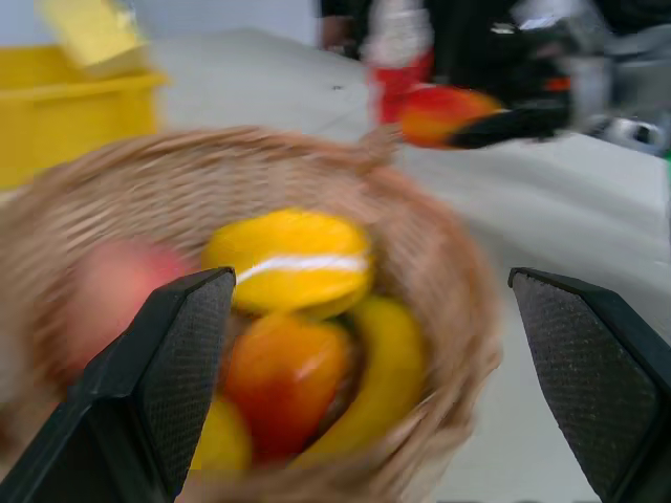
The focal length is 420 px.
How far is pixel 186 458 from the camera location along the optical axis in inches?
2.83

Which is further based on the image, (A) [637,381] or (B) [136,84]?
(B) [136,84]

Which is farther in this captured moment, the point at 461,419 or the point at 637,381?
the point at 461,419

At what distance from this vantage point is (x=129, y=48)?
12.97 inches

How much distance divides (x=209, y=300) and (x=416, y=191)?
15.7cm

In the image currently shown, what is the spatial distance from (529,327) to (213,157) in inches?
7.52

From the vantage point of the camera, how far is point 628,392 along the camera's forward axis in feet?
0.205

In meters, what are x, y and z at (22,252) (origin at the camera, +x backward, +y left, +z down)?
(-0.175, 0.135, 0.000)

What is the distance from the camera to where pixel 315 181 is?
245mm

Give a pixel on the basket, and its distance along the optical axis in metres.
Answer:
(441, 252), 0.206 metres

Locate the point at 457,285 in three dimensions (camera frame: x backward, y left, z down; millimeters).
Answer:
(-190, -56, 15)

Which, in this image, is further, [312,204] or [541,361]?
[312,204]

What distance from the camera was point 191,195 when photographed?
0.241 meters

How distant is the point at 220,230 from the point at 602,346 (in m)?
0.204

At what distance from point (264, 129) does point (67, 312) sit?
0.133 meters

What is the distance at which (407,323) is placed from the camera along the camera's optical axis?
0.214 m

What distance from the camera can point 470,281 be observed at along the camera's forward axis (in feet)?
0.598

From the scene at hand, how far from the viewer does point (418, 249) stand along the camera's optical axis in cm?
21.8
